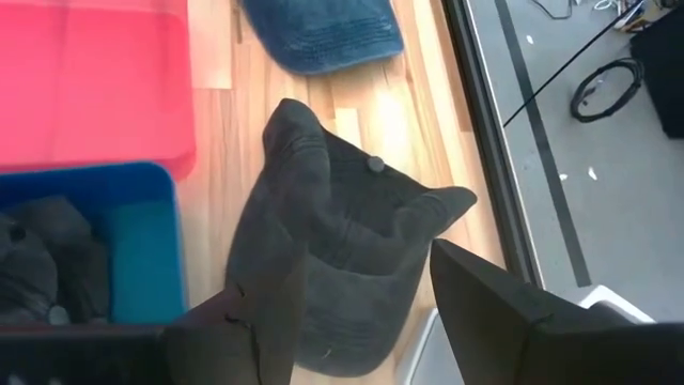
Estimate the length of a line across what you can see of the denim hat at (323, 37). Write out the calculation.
Real size ≈ 14.9 cm
Endpoints: (259, 37), (401, 37)
Size in pixels = 401 − 259 = 142 px
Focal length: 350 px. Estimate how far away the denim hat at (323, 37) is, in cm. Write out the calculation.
Depth = focal length × real size / size in pixels = 350 × 14.9 / 142 = 36.7 cm
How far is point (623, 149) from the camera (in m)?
1.649
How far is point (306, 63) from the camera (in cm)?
34.0
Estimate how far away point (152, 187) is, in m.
0.255
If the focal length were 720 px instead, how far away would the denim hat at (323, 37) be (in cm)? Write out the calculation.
Depth = focal length × real size / size in pixels = 720 × 14.9 / 142 = 75.5 cm
